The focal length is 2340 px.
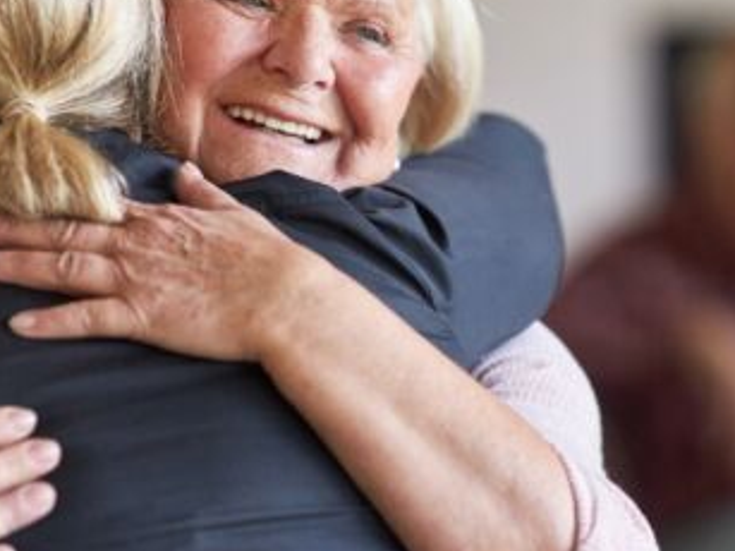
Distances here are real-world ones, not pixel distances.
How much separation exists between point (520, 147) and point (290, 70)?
0.68ft

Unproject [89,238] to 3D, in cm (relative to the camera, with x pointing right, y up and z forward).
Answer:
(-12, 2, 99)

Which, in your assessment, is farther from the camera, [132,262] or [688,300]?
[688,300]

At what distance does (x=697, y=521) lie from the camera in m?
3.27

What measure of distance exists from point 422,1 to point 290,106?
0.35 feet

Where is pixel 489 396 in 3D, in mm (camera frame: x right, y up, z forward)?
(52, -52, 1006)

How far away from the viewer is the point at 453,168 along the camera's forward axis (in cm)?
115

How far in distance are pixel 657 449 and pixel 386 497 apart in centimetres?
240

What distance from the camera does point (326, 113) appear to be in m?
1.10

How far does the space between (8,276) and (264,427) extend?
0.12 m

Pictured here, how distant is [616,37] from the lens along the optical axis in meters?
5.88

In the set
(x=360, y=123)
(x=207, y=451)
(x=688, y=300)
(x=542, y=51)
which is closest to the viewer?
(x=207, y=451)

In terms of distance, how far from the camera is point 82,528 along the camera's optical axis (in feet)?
3.06

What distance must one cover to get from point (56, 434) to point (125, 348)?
1.9 inches

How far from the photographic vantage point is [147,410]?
3.12ft

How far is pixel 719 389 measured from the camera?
3.27 metres

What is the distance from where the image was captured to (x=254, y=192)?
1041 millimetres

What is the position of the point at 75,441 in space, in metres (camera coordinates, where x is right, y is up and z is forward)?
(-0.12, -0.07, 0.94)

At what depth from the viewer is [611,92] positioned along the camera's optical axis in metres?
5.84

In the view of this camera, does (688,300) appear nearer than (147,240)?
No

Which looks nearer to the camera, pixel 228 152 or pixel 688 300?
pixel 228 152

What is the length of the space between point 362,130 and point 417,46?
60 mm

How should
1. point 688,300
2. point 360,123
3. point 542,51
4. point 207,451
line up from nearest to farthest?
point 207,451 → point 360,123 → point 688,300 → point 542,51
